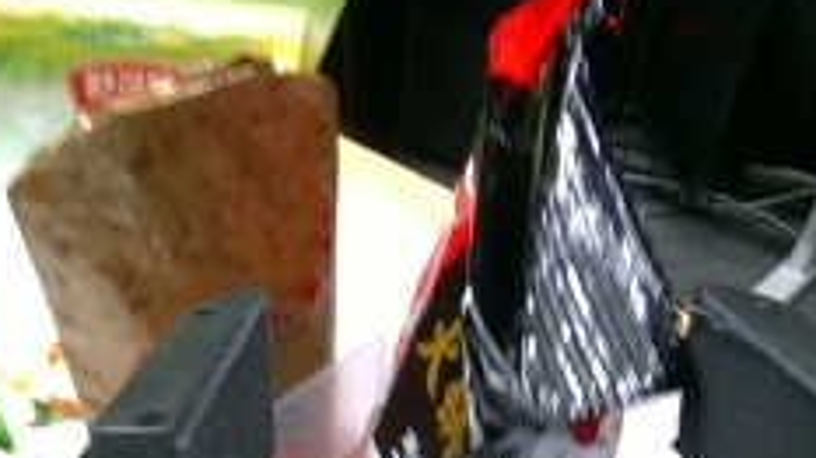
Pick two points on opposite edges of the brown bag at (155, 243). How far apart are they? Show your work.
Real span ≈ 8.4 cm
Edges: (37, 261), (334, 217)
Span in the image = √((334 − 37)² + (261 − 217)²) = 300 px
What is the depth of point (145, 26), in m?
0.258
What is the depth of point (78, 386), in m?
0.221
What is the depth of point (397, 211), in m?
0.478
